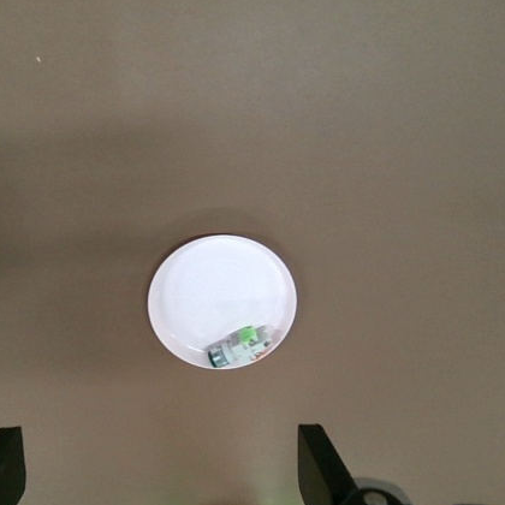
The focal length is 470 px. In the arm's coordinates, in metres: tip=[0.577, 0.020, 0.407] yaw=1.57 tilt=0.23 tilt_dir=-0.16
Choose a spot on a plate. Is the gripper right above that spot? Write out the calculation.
Plate: pixel (221, 284)
Going straight down, the gripper lands at: (191, 197)
Offset right in the image ≈ 0.038 m
Offset up in the image ≈ -0.110 m
Image right, in the arm's axes = (cos(yaw), sin(yaw)) = (cos(1.57), sin(1.57)) = (0.001, 1.000)
Image up, in the arm's axes = (-sin(yaw), cos(yaw)) = (-1.000, 0.001)
Move = offset right · image right + offset up · image up = 0.038 · (0.001, 1.000) + (-0.110) · (-1.000, 0.001) = (0.110, 0.038) m
New position = tip + move = (0.577, 0.020) + (0.110, 0.038) = (0.687, 0.058) m
Length of the move = √(0.110² + 0.038²) = 0.116 m
Lined up (within 0.02 m)? 0.116 ≥ 0.02, so no
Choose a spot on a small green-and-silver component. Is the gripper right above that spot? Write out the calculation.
Small green-and-silver component: pixel (249, 342)
Going straight down, the gripper lands at: (191, 197)
Offset right in the image ≈ 0.073 m
Offset up in the image ≈ -0.178 m
Image right, in the arm's axes = (cos(yaw), sin(yaw)) = (cos(1.57), sin(1.57)) = (0.001, 1.000)
Image up, in the arm's axes = (-sin(yaw), cos(yaw)) = (-1.000, 0.001)
Move = offset right · image right + offset up · image up = 0.073 · (0.001, 1.000) + (-0.178) · (-1.000, 0.001) = (0.178, 0.073) m
New position = tip + move = (0.577, 0.020) + (0.178, 0.073) = (0.755, 0.093) m
Length of the move = √(0.178² + 0.073²) = 0.192 m
Lined up (within 0.02 m)? 0.192 ≥ 0.02, so no
